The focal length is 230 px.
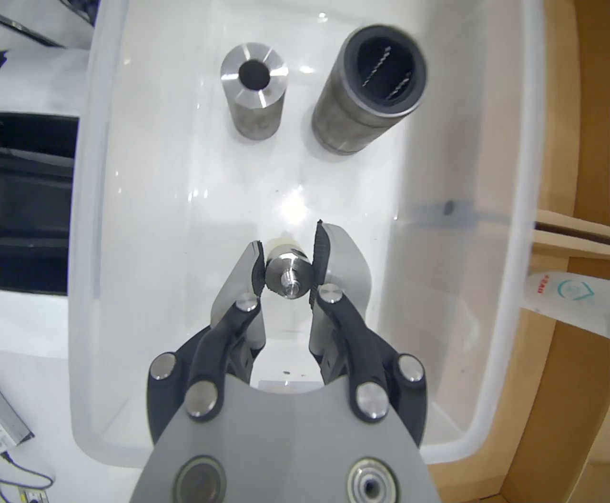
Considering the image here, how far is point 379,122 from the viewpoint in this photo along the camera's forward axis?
0.396 ft

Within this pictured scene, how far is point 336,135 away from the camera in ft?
0.50

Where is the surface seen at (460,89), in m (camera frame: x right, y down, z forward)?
(0.107, -0.100, 0.137)

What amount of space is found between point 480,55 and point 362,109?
0.09m

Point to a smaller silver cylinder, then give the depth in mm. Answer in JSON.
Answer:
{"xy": [254, 90], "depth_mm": 137}

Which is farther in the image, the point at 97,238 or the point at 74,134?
the point at 74,134

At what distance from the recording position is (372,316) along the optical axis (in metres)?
0.20

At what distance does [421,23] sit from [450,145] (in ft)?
0.37

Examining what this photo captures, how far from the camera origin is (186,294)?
0.18 meters

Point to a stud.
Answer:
(288, 278)

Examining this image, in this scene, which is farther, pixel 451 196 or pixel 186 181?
pixel 186 181

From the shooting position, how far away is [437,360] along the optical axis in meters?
0.14

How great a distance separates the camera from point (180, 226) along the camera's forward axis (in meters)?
0.17

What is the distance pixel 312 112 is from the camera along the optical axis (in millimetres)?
180

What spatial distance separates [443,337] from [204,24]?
0.916ft

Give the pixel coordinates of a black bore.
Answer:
(368, 90)

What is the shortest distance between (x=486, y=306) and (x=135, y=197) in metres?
0.19

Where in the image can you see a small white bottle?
(567,295)

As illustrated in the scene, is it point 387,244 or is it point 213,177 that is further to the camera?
point 387,244

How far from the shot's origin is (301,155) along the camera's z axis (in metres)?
0.18

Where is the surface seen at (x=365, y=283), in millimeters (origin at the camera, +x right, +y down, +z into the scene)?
(30, 18, 100)
